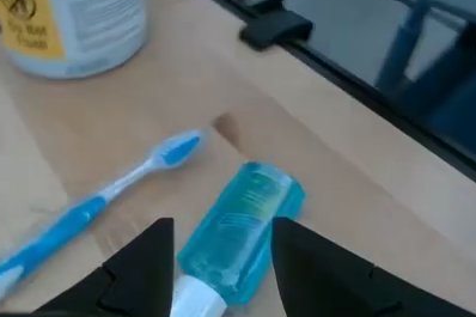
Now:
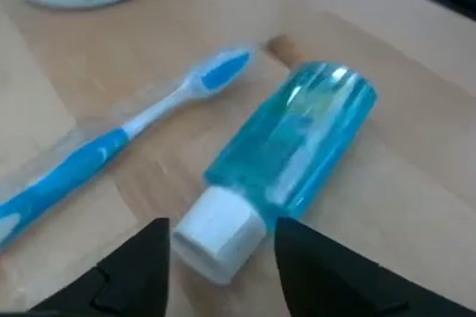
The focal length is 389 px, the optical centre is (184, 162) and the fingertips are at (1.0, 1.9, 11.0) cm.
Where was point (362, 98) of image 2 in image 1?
[294, 198]
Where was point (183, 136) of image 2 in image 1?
[149, 201]
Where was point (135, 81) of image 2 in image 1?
[111, 151]
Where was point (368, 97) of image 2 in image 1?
[299, 196]
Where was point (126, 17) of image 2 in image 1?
[101, 90]
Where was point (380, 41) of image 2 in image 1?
[306, 126]
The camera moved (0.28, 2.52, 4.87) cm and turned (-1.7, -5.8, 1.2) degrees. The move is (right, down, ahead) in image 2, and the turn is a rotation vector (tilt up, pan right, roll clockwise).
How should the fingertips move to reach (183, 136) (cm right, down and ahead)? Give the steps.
Match in image 1: (149, 201)
Lens distortion: small
Corrected for the turn = (149, 201) rotated by (1.7, 5.8, -1.2) degrees = (189, 190)
Parallax in y = 190 - 136 = 54 px
Pixels from centre = 190 - 162 = 28 px
Depth = (focal length * move down - pixels from centre * move ahead) / parallax = (389 * 2.52 - 28 * 4.87) / 54 = (980.28 - 136.36) / 54 = 843.92 / 54 = 15.6 cm
Right of the camera = (x - centre x) * depth / focal length = (183 - 184) * 15.6 / 389 = 0.0 cm
Down from the camera = (y - centre y) * depth / focal length = (136 - 162) * 15.6 / 389 = -1.0 cm
Offset = (right, down, depth) - fingertips = (0.0, -1.0, 15.6) - (1.0, 1.9, 11.0) = (-1.0, -2.9, 4.6) cm
Between the fingers? no
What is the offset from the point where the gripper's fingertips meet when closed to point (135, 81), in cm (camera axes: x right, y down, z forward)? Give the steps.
Match in image 1: (111, 151)
Lens distortion: small
Corrected for the turn = (111, 151) rotated by (1.7, 5.8, -1.2) degrees = (151, 141)
Parallax in y = 141 - 81 = 60 px
Pixels from centre = 141 - 162 = -21 px
Depth = (focal length * move down - pixels from centre * move ahead) / parallax = (389 * 2.52 - (-21) * 4.87) / 60 = (980.28 - (-102.27)) / 60 = 1082.55 / 60 = 18.0 cm
Right of the camera = (x - centre x) * depth / focal length = (135 - 184) * 18.0 / 389 = -2.3 cm
Down from the camera = (y - centre y) * depth / focal length = (81 - 162) * 18.0 / 389 = -3.7 cm
Offset = (right, down, depth) - fingertips = (-2.3, -3.7, 18.0) - (1.0, 1.9, 11.0) = (-3.3, -5.6, 7.0) cm
Between the fingers? no
